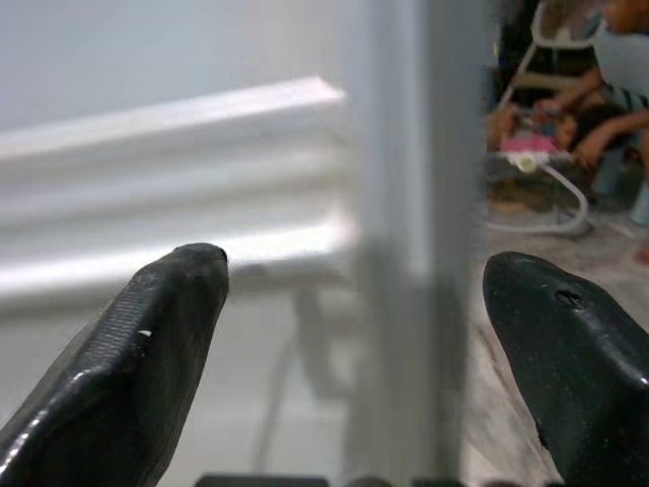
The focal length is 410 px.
| point (x=227, y=288) vs point (x=518, y=469) farther | Point (x=518, y=469) |
| front-most of point (x=93, y=336), point (x=515, y=363) | Point (x=93, y=336) |
| true distance point (x=227, y=288) to point (x=515, y=363) | 2.7 inches |
| spatial distance point (x=537, y=287) to point (x=521, y=274) | 0.3 inches |
| point (x=169, y=406) depth | 2.8 inches |
| dist point (x=169, y=406) to point (x=518, y=469) | 38.6 inches |
| point (x=537, y=287) distance from viewpoint | 3.2 inches |
| depth of point (x=521, y=274) | 3.5 inches |
